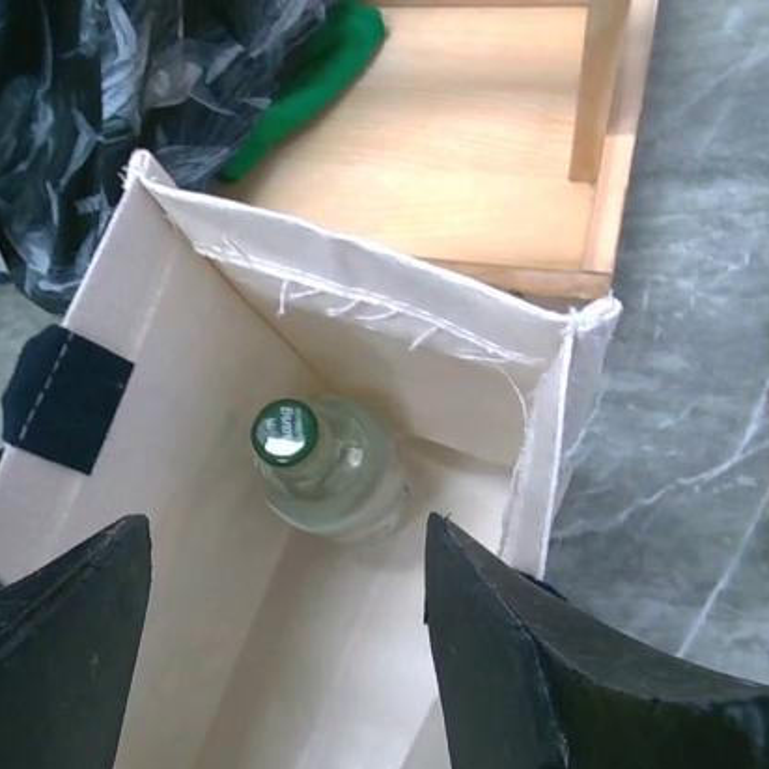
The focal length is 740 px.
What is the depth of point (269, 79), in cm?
45.6
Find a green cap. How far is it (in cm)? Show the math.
Position in the image: (284, 433)
Endpoints: (252, 433), (318, 433)
Size in the image = 318 - 252 = 66 px
True size ~ 2.5 cm
Depth = focal length * true size / size in the image = 740 * 2.5 / 66 = 28.0 cm
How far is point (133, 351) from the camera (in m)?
0.23
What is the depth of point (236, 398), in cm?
29.5
